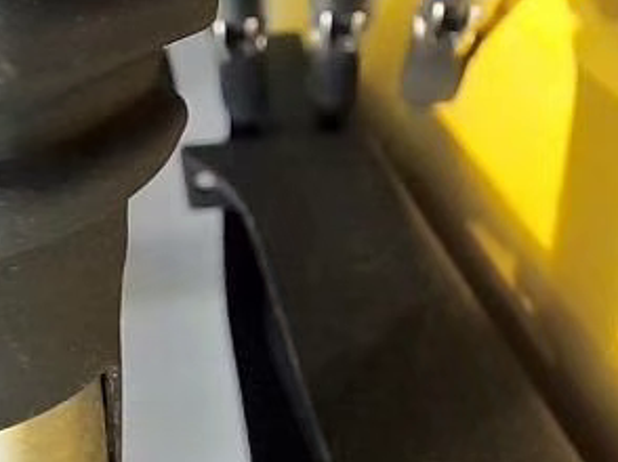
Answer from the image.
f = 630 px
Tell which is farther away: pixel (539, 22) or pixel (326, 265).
Pixel (539, 22) is further.
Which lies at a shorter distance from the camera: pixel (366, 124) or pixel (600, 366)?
It looks like pixel (600, 366) is nearer.
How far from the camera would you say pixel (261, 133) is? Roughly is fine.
Somewhere near 16 cm.
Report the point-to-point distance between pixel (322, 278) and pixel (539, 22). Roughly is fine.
9 cm or so.
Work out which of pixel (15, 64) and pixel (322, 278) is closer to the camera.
Pixel (15, 64) sits closer.
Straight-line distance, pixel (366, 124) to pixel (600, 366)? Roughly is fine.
Just about 8 cm.
